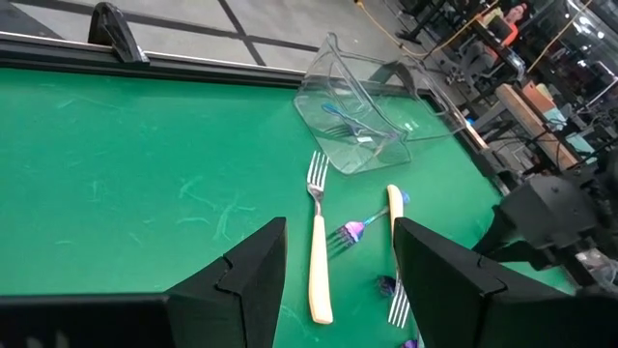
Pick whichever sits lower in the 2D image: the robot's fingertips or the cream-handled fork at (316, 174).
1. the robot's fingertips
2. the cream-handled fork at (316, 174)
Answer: 1
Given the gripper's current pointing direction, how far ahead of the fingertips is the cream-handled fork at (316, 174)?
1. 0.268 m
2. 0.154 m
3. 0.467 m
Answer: 1
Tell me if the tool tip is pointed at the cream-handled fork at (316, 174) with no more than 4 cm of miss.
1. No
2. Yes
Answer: 1
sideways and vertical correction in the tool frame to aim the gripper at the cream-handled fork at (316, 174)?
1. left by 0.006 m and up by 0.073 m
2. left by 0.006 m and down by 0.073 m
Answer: 2
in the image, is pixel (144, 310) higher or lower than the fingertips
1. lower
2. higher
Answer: 1
